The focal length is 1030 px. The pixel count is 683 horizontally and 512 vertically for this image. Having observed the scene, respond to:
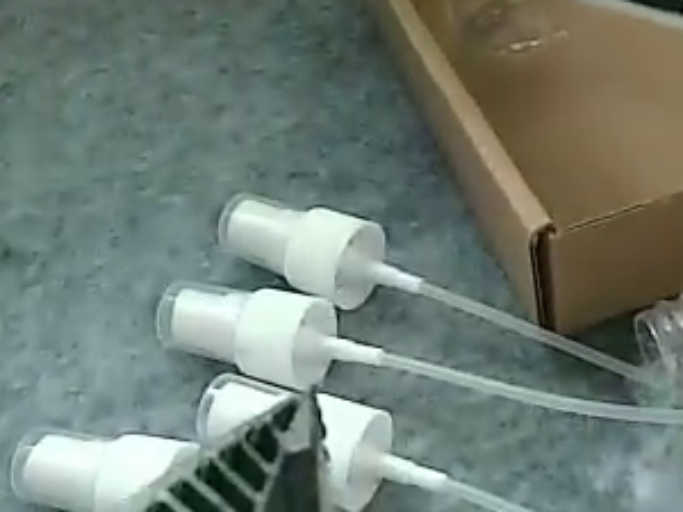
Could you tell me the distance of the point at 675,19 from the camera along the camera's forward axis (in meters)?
0.177

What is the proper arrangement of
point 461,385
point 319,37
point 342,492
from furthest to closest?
point 319,37 > point 461,385 > point 342,492

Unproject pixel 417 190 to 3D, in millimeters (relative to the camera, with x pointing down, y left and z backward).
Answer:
(-18, -21, -283)

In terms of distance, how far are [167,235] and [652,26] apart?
0.505 ft

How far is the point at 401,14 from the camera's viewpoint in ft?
0.886

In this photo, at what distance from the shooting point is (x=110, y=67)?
0.344 m

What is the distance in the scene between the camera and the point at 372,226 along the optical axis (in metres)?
0.256

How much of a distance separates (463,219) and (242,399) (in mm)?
81

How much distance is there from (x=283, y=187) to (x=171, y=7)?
10.1 cm

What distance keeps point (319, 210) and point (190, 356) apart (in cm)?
5.0

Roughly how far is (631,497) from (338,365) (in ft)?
0.249

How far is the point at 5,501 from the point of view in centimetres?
24.8

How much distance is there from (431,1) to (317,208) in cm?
10.2

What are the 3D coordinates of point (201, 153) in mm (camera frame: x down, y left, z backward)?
(-31, 42, -310)

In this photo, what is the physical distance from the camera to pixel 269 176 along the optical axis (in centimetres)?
29.8

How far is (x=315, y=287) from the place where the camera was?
0.831ft

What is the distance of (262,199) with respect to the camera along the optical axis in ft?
0.959

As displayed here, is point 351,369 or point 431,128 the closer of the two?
point 351,369

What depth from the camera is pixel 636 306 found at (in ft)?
0.785

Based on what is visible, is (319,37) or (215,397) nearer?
(215,397)

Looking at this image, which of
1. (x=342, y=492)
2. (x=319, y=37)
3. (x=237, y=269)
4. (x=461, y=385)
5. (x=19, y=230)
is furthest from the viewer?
(x=319, y=37)

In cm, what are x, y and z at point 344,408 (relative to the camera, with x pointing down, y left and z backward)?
(3.3, -0.1, -22.3)

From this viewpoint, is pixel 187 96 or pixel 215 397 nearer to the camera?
pixel 215 397
